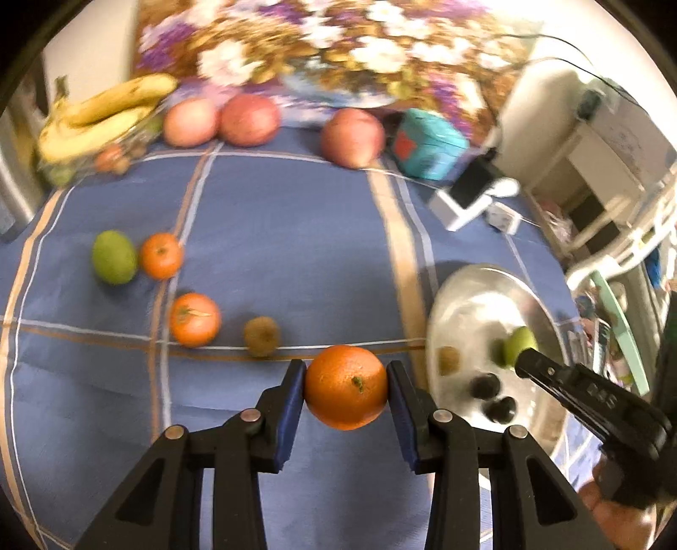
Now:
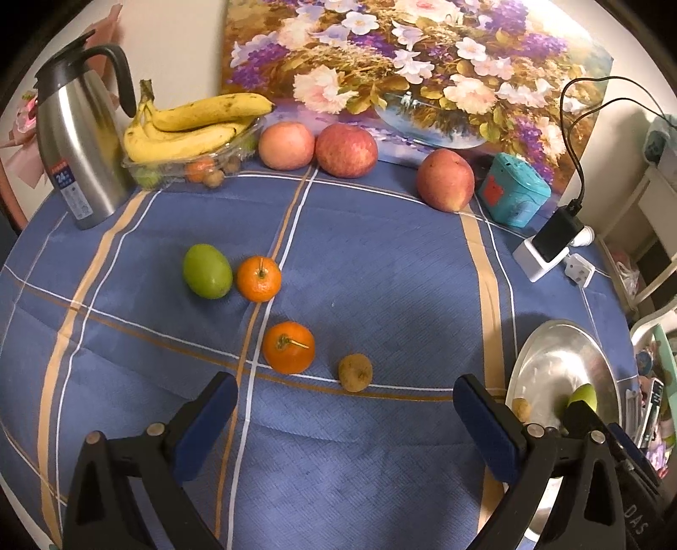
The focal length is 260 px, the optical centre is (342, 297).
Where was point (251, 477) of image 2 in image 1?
hidden
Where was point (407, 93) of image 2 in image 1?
[313, 58]
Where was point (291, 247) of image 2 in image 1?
[195, 221]
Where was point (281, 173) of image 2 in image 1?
[185, 150]
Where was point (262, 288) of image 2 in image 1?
[163, 265]
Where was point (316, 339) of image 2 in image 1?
[221, 307]
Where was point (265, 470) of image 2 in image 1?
hidden
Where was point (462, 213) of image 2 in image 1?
[370, 169]
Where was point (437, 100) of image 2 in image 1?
[344, 62]
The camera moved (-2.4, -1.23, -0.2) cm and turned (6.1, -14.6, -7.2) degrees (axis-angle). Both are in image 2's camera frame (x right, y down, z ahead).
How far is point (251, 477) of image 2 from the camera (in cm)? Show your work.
Same point in image 1: hidden, so can't triangulate
Estimated depth ≈ 14.0 cm
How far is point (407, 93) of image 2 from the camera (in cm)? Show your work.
Same point in image 1: (313, 58)
Lens distortion: too large to triangulate
Estimated depth ≈ 26.2 cm
